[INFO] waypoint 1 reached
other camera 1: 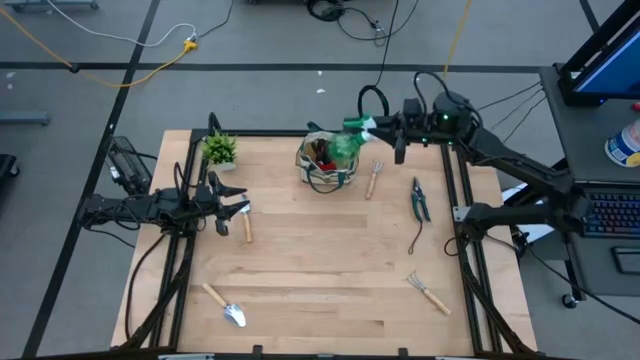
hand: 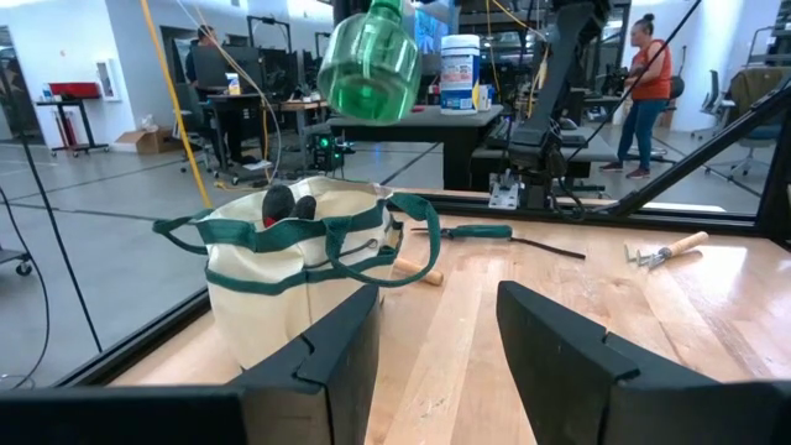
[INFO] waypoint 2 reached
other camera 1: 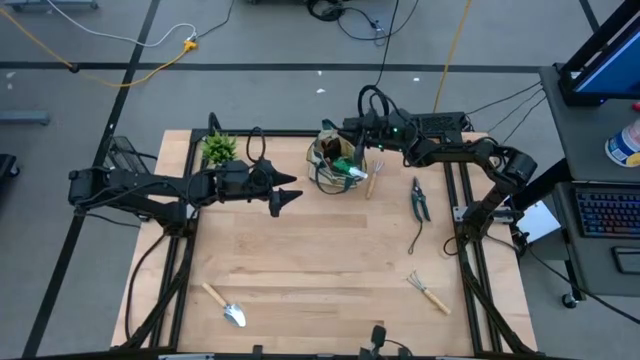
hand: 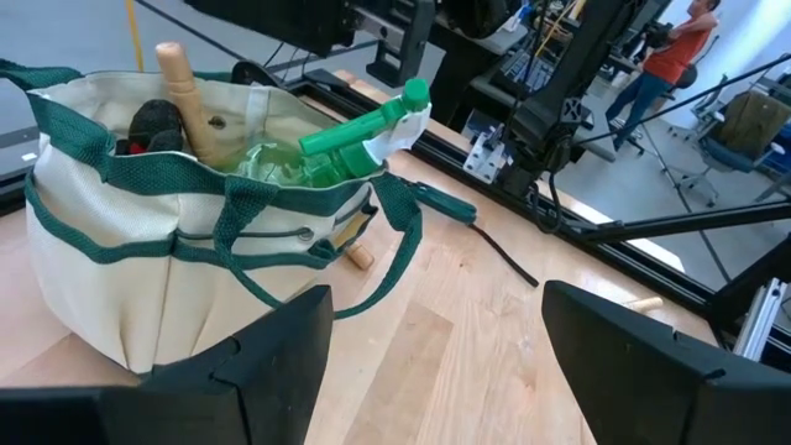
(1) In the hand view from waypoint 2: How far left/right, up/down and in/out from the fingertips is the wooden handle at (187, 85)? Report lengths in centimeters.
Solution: 14.1 centimetres to the left / 5.3 centimetres up / 16.2 centimetres forward.
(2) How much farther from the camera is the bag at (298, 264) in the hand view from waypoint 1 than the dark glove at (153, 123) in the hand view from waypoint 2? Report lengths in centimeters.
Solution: 8.8 centimetres.
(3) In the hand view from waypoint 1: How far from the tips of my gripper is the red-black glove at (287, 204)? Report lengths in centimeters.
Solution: 29.2 centimetres.
